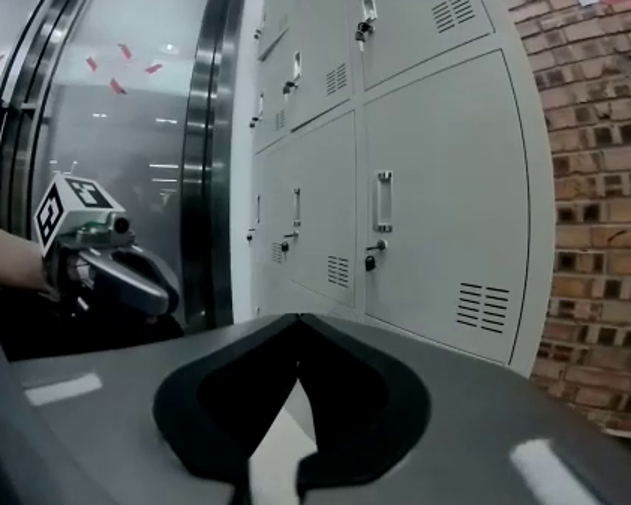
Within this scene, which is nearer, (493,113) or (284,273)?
(493,113)

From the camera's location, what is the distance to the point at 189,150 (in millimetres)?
837

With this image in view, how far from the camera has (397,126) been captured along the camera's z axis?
0.342 metres

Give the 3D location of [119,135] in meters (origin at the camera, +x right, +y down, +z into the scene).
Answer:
(-0.847, -0.467, 0.687)

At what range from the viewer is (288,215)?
650 mm

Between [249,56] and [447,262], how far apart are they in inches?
43.15

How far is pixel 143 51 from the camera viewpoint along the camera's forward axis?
0.629 meters

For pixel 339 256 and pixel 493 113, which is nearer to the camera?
pixel 493 113

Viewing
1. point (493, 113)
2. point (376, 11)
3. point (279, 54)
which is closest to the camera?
point (493, 113)

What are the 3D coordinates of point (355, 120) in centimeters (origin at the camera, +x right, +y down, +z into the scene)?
(8.7, -26.9, 41.2)

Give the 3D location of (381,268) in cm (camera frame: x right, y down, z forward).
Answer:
(12.0, 3.2, 41.0)

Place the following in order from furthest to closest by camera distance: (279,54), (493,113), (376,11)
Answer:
(279,54), (376,11), (493,113)

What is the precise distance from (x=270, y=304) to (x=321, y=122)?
610mm

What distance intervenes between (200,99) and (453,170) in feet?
3.480

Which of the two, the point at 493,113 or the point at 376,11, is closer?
the point at 493,113

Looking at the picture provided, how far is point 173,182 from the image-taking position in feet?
2.779

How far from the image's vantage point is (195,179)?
86.8cm

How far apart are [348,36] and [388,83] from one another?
20.8cm

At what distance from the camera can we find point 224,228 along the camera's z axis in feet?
2.827

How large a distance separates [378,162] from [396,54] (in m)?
0.212

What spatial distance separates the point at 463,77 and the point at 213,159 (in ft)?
2.822

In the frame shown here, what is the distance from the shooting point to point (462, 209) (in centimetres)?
28.4

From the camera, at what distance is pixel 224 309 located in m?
0.922
